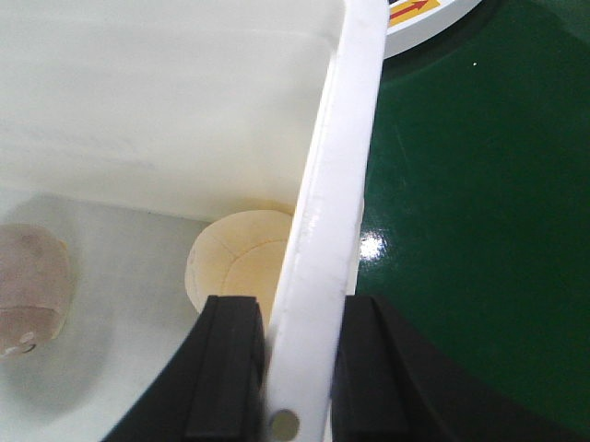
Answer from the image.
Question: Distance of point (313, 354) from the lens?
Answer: Approximately 8.9 cm

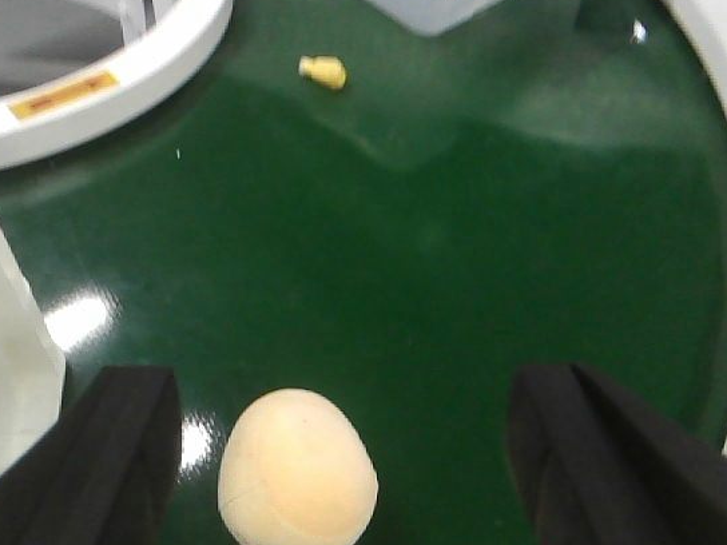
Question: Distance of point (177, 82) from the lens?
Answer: Approximately 57.4 cm

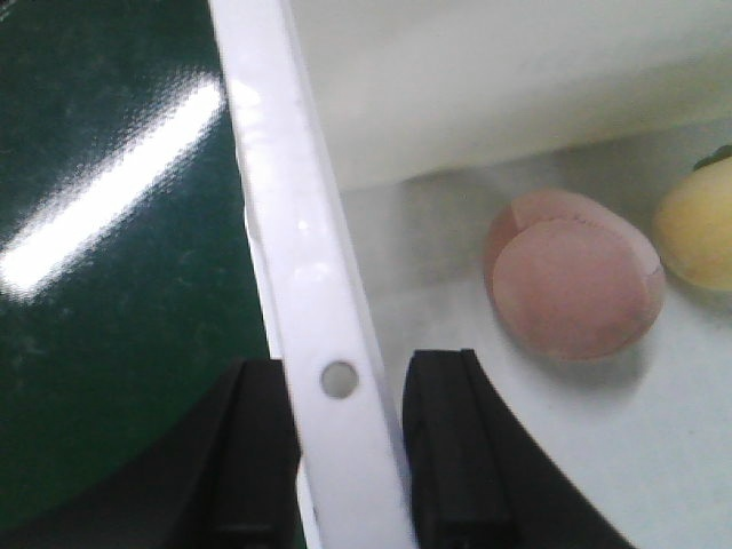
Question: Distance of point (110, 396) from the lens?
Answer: Approximately 31.3 cm

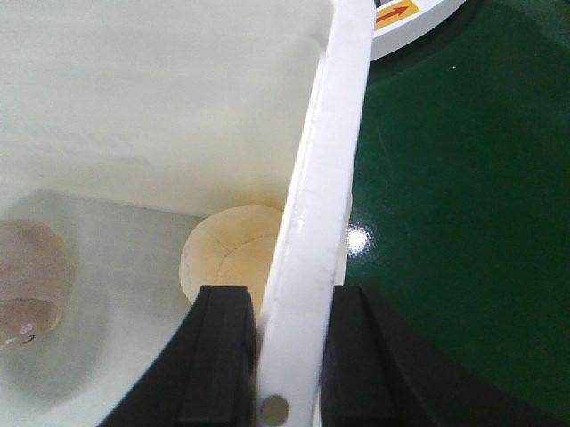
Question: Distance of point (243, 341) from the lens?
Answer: Approximately 8.6 cm

